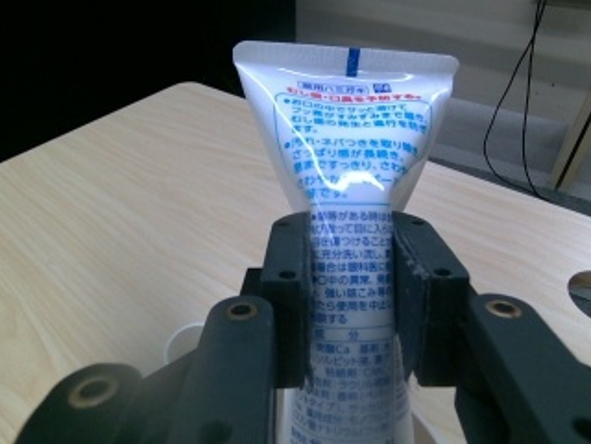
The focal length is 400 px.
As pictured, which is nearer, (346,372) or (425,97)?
(346,372)

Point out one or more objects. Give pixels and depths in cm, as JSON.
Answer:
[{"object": "white tube", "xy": [346, 158], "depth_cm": 10.0}]

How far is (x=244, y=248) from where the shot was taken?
0.33 metres

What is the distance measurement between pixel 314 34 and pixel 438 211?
1.39 m

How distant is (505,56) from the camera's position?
1208 millimetres

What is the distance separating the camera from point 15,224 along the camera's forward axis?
1.216 feet

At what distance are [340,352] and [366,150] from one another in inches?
1.93

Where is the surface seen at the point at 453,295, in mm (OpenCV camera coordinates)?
(29, 14, 73)

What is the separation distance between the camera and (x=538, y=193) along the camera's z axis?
135.9cm

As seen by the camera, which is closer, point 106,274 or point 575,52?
point 106,274

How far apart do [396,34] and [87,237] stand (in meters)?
1.31

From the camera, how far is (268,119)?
0.357ft

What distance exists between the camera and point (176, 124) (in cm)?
49.1

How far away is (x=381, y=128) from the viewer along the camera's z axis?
0.10 meters

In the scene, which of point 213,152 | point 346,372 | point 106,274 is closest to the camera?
point 346,372

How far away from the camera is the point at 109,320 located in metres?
0.28

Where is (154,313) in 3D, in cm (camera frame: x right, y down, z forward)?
(-9.9, 6.4, 28.7)

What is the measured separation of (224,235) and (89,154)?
0.22 metres
